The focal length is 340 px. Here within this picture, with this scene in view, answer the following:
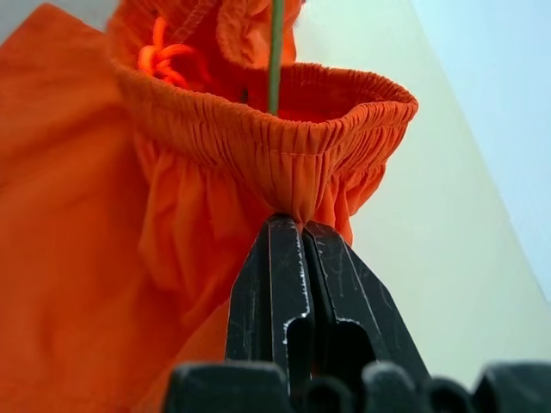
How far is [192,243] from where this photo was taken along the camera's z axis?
12.7 cm

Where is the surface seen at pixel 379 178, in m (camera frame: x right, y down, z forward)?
(0.044, -0.011, 0.138)

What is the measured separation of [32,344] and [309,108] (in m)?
0.156

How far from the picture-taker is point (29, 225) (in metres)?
0.161

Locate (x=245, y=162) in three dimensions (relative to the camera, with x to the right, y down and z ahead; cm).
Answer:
(-0.7, -1.2, 9.2)

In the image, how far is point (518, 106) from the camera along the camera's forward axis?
47.2cm

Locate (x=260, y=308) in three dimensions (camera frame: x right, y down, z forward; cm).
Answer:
(-0.2, 1.9, 6.1)

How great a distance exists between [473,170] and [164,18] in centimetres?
45.3

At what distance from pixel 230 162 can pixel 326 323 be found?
5.5 cm

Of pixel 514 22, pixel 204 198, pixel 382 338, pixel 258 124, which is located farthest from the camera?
pixel 514 22

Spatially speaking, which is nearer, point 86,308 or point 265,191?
point 265,191

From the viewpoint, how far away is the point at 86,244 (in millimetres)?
173

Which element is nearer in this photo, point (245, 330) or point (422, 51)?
point (245, 330)

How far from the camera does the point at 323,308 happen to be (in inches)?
2.46

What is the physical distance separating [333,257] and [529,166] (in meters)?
0.541

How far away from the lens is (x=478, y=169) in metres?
0.471

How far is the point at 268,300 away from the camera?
62 mm

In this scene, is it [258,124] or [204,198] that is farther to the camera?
[204,198]

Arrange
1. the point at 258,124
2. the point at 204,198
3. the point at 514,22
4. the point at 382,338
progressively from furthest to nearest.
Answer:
the point at 514,22 → the point at 204,198 → the point at 258,124 → the point at 382,338

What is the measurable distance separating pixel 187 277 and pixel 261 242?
0.067 metres

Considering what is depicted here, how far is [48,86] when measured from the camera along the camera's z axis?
0.192 meters

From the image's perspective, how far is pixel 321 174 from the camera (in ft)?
0.295

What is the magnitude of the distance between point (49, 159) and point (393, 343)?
0.188 meters
